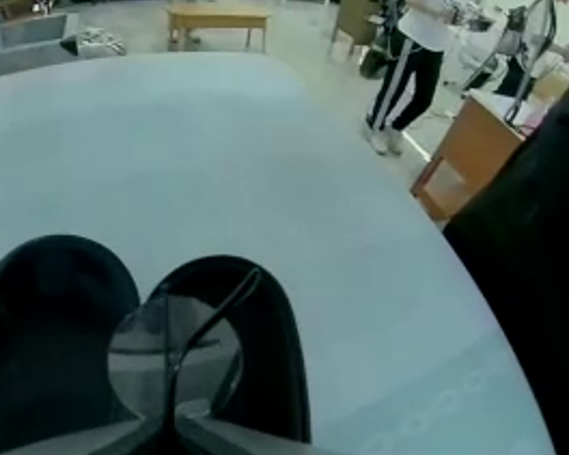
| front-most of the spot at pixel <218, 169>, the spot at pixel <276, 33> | spot at pixel <218, 169> |
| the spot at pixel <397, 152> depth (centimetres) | 233.4 |
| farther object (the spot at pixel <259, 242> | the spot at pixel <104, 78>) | spot at pixel <104, 78> |
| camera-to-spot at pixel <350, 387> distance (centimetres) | 15.8 |
